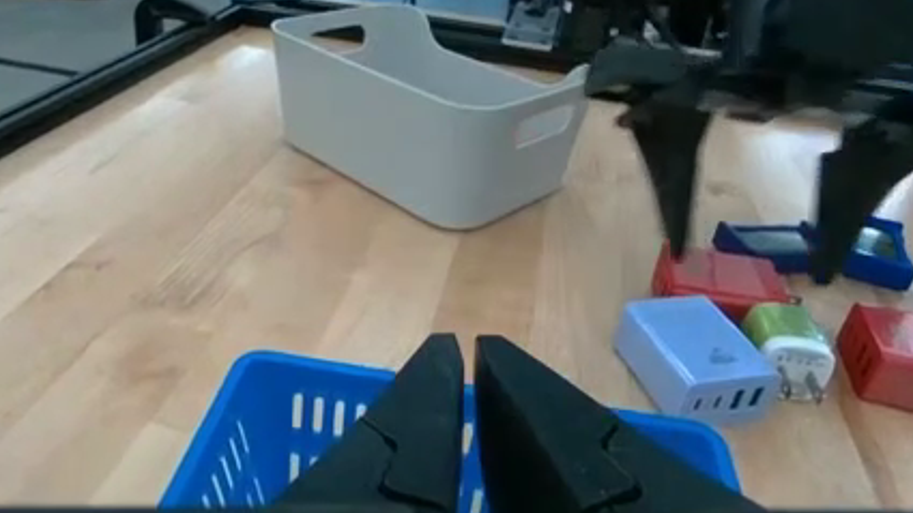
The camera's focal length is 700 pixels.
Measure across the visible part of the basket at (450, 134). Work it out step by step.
True size ≈ 20.6 cm
Opposite edges: (277, 65), (565, 165)
Size in pixels = √((565 - 277)² + (165 - 65)²) = 305 px
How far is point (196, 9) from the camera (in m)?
0.705
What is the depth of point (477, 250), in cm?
41.2
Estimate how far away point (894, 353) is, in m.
0.311
